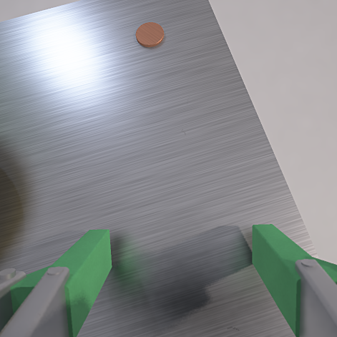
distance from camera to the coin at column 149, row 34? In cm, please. 18.1
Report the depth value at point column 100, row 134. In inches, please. 6.5
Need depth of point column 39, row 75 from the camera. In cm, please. 18.0
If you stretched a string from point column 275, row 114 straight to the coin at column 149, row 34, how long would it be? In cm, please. 9.7
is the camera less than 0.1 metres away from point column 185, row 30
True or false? false
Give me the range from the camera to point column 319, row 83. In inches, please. 6.4
